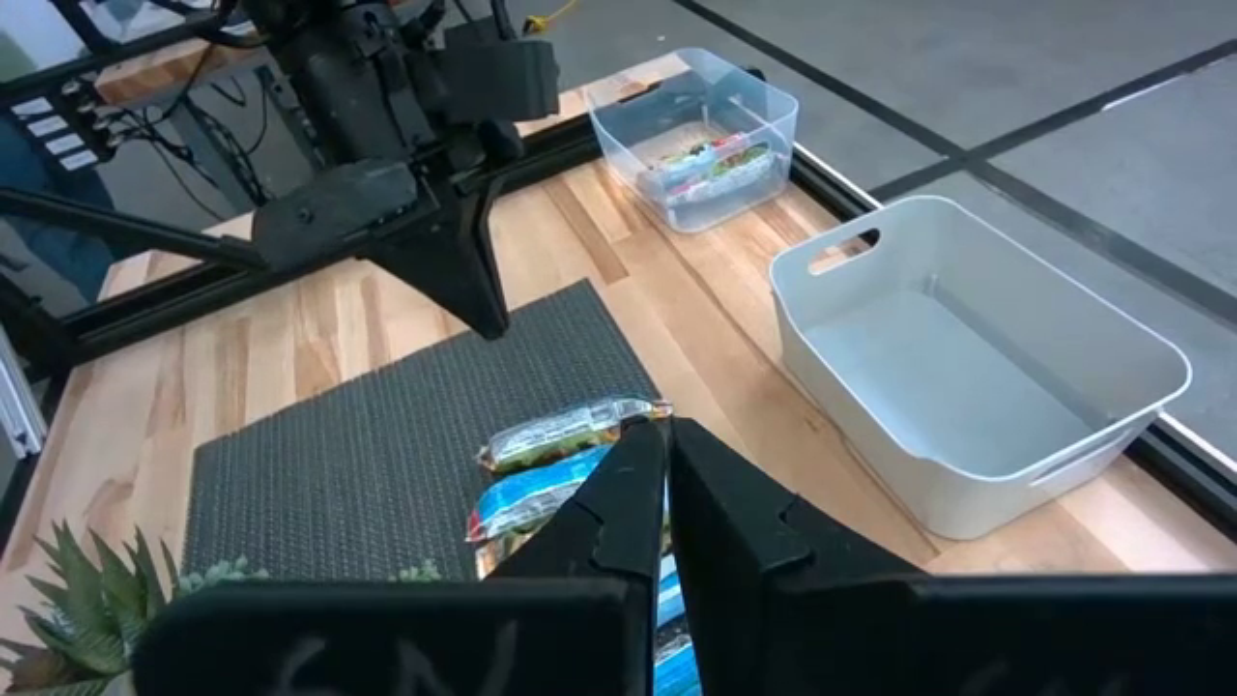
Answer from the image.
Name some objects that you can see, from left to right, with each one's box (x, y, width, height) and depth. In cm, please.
1. green succulent plant: [0, 524, 265, 172], 30.3 cm
2. dark gray woven placemat: [184, 282, 471, 298], 46.1 cm
3. snack bar package: [466, 445, 145, 96], 39.1 cm
4. snack bar package: [475, 526, 64, 54], 37.8 cm
5. snack bar package: [477, 396, 196, 78], 42.3 cm
6. clear plastic container: [586, 48, 212, 184], 68.4 cm
7. gray plastic bin: [771, 197, 420, 342], 40.7 cm

